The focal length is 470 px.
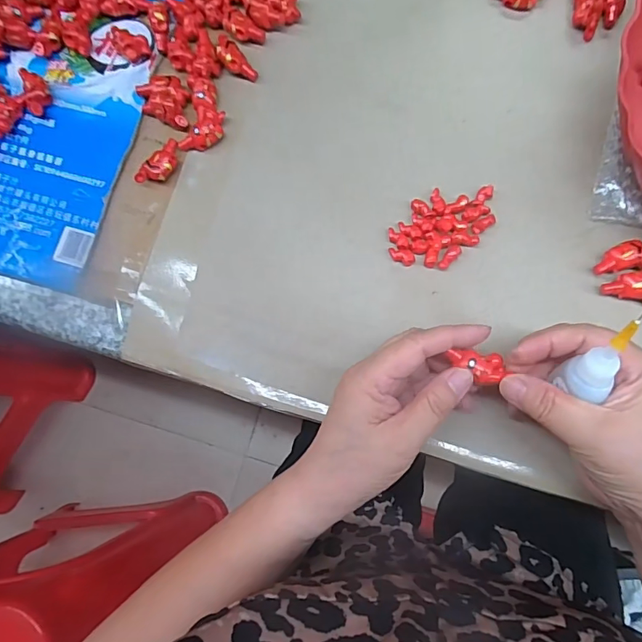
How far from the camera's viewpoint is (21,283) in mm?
367

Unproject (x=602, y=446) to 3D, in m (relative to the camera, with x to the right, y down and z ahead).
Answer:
(0.139, 0.062, 0.217)

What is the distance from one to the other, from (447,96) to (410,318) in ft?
0.538

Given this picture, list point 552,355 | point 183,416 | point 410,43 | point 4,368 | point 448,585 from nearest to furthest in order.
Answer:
1. point 448,585
2. point 552,355
3. point 410,43
4. point 4,368
5. point 183,416

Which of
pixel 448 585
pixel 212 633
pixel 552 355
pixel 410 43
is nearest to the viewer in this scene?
pixel 212 633

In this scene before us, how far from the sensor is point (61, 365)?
41.06 inches

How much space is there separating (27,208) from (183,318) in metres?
0.145

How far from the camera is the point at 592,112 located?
0.332m

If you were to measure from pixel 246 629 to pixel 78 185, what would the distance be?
320mm

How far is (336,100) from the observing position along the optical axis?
1.172ft

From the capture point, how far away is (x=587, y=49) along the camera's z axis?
347mm

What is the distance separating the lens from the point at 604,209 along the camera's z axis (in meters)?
0.310

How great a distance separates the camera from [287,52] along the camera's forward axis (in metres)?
0.372

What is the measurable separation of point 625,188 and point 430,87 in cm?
15.1

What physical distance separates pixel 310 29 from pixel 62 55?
191mm

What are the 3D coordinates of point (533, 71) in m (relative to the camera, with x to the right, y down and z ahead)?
(0.154, -0.176, 0.346)

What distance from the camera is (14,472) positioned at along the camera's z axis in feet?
3.572

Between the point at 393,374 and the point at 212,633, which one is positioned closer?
the point at 212,633

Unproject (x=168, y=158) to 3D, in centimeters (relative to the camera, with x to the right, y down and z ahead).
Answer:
(-10.6, -11.2, 35.3)

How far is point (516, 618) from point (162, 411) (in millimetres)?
985

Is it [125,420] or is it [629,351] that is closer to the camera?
[629,351]

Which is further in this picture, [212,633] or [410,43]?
[410,43]

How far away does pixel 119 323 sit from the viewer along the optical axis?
13.63 inches
